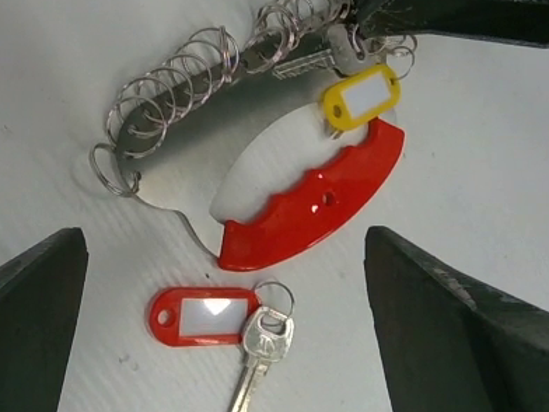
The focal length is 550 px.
Estimate how far from the lens pixel (262, 334) is. Tell me briefly.
About 8.9 inches from the camera.
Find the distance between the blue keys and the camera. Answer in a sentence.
I don't see the blue keys anywhere in the frame.
Can you see a red-tagged key? (yes/no)
Yes.
Find a yellow tag and give the pixel.
(360, 97)
